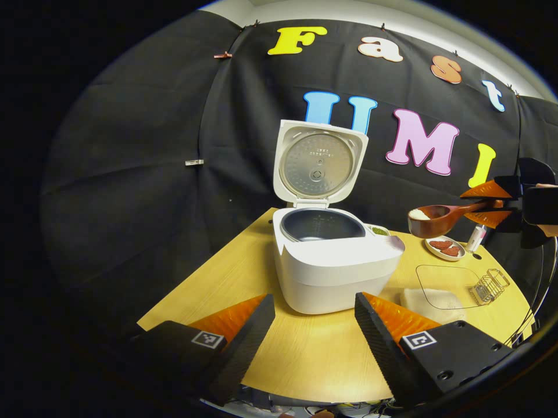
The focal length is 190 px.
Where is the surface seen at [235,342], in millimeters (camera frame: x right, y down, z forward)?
(-28, 78, 72)

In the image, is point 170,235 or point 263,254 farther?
point 170,235

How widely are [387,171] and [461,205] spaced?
0.489 meters

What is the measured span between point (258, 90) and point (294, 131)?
1.892ft

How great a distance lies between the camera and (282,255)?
0.978 feet

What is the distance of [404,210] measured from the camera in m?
0.747

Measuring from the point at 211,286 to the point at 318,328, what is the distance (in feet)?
0.853

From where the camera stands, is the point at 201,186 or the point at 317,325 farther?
the point at 201,186

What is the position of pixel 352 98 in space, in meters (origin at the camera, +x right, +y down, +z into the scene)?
(0.300, -0.571, 0.650)

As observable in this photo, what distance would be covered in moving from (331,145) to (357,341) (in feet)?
1.684

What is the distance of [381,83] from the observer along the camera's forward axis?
568 mm

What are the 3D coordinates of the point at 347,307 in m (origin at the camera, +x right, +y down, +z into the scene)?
(0.131, 0.234, 0.314)

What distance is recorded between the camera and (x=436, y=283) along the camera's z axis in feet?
1.209

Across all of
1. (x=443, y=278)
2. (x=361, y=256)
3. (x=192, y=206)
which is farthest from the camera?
(x=192, y=206)

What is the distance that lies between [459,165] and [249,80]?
1151 millimetres

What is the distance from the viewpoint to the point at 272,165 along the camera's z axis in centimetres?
87.6

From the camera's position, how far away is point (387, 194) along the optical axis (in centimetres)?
75.2

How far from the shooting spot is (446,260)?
477mm

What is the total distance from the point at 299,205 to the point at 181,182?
630 millimetres

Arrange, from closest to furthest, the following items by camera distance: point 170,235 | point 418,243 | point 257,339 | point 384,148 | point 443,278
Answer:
point 257,339 → point 443,278 → point 418,243 → point 384,148 → point 170,235

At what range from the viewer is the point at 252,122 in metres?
0.807

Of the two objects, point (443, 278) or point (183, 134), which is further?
point (183, 134)

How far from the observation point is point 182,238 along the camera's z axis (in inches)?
34.78
